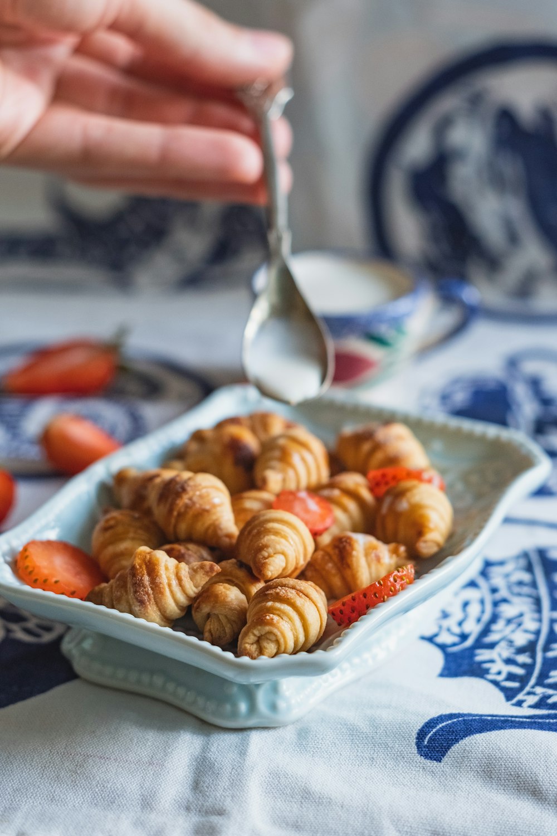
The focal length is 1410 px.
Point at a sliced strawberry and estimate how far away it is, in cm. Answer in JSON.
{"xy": [58, 568], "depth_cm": 44.6}
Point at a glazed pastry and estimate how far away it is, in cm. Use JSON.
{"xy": [155, 587], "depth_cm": 42.3}
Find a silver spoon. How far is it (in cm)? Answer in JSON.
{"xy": [281, 305], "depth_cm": 58.0}
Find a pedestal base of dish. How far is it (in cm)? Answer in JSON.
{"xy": [220, 689], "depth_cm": 41.8}
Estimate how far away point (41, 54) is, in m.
0.633
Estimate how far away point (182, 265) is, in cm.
81.6
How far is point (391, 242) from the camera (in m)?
0.791
